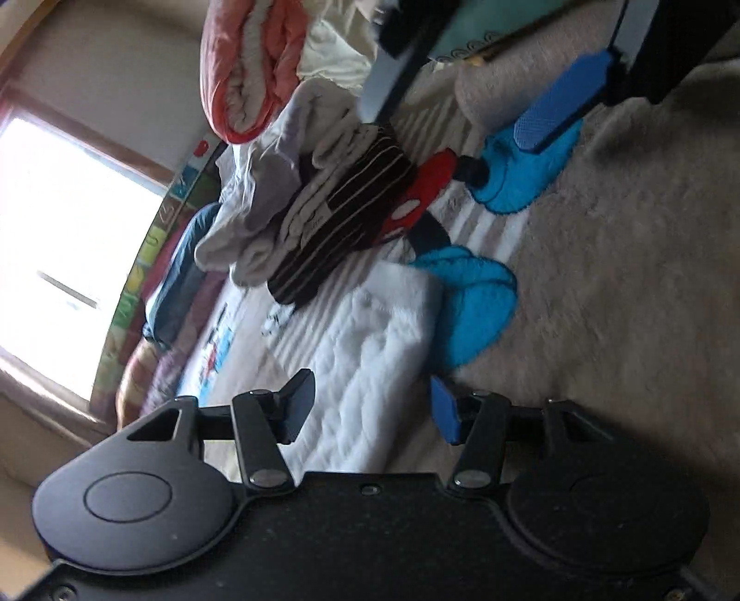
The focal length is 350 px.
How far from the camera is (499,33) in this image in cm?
13.2

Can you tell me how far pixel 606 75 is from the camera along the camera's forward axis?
0.08m

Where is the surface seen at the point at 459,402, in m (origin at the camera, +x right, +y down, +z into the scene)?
(0.025, 0.030, 0.094)

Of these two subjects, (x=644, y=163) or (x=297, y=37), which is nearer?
(x=644, y=163)

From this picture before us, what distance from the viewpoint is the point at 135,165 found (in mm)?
1263

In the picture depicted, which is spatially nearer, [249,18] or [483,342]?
[483,342]

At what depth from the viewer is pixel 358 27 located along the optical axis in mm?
415

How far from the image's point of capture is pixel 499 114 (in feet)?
0.53

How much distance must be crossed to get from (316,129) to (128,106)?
5.518 ft

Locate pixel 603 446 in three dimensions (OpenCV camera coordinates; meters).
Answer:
(0.054, 0.035, 0.062)

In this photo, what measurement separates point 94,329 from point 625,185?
1.95 meters

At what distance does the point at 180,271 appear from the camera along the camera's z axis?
1.06m

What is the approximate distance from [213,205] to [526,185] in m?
1.17

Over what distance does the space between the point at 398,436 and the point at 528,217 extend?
109 millimetres

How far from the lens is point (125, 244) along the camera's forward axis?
1384 mm

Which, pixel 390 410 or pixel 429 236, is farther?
pixel 429 236

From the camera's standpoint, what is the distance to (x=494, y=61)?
0.14 m

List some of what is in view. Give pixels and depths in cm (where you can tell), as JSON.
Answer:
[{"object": "bright window", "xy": [60, 245]}, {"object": "patterned blanket", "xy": [601, 278], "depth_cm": 9.4}, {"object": "colourful bed rail", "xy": [144, 259], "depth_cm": 132.5}, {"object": "white fluffy cloth", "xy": [370, 352], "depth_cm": 15.7}]
